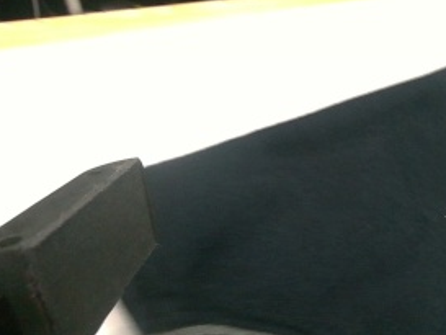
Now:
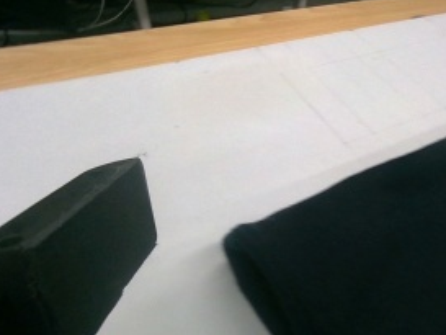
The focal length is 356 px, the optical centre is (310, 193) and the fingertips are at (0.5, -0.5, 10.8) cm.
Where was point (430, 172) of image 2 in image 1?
[321, 134]
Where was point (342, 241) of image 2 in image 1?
[213, 197]
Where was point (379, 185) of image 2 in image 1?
[264, 147]
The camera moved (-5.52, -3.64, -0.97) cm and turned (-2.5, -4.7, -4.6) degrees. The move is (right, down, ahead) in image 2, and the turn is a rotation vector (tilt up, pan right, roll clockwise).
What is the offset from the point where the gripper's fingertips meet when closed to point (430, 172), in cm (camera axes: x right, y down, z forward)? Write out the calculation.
Same point in image 1: (321, 134)
Lens distortion: small
Without the rotation = (321, 134) rotated by (2.5, 4.7, 4.6) degrees = (356, 120)
Disparity in x = 356 - 430 = -74 px
Pixels from centre = 356 - 310 = 46 px
Depth = (focal length * move right - pixels from centre * move ahead) / disparity = (356 * (-5.52) - 46 * (-0.97)) / (-74) = (-1965.12 - (-44.62)) / (-74) = -1920.5 / (-74) = 26.0 cm
Right of the camera = (x - centre x) * depth / focal length = (430 - 310) * 26.0 / 356 = 8.8 cm
Down from the camera = (y - centre y) * depth / focal length = (172 - 193) * 26.0 / 356 = -1.5 cm
From the fingertips = (right, down, depth) - fingertips = (8.8, -1.5, 26.0) - (0.5, -0.5, 10.8) = (8.3, -1.0, 15.2) cm
Between the fingers? no
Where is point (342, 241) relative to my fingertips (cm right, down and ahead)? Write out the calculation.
Same point in image 1: (213, 197)
Lens distortion: small
Without the rotation = (213, 197) rotated by (2.5, 4.7, 4.6) degrees = (244, 175)
Disparity in x = 244 - 342 = -98 px
Pixels from centre = 244 - 310 = -66 px
Depth = (focal length * move right - pixels from centre * move ahead) / disparity = (356 * (-5.52) - (-66) * (-0.97)) / (-98) = (-1965.12 - 64.02) / (-98) = -2029.14 / (-98) = 20.7 cm
Right of the camera = (x - centre x) * depth / focal length = (342 - 310) * 20.7 / 356 = 1.9 cm
Down from the camera = (y - centre y) * depth / focal length = (241 - 193) * 20.7 / 356 = 2.8 cm
From the fingertips = (right, down, depth) - fingertips = (1.9, 2.8, 20.7) - (0.5, -0.5, 10.8) = (1.4, 3.3, 9.9) cm
Between the fingers? no
